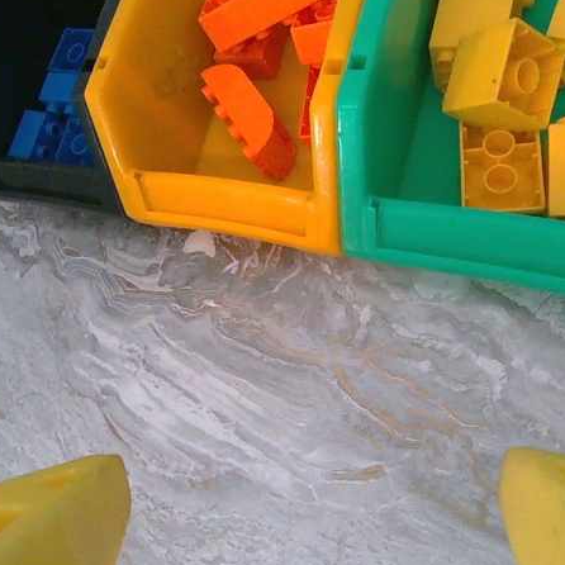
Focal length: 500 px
The photo shows the blue brick at (37, 138), relative to the orange lego at (240, 104), on the left.
As viewed by the camera, the gripper fingers sit, relative to the yellow-orange bin at (167, 161), on the right.
